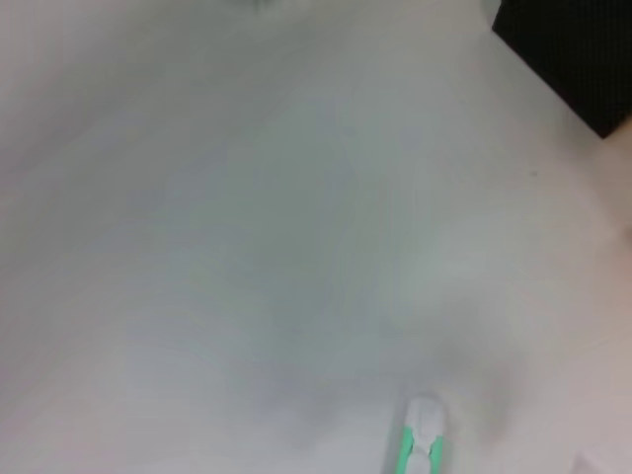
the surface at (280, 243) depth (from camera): 25.6 centimeters
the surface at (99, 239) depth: 26.1 centimeters
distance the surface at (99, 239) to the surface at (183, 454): 9.7 centimeters
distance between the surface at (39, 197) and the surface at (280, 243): 11.0 centimeters
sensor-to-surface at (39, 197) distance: 26.7 centimeters
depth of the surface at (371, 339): 24.5 centimeters
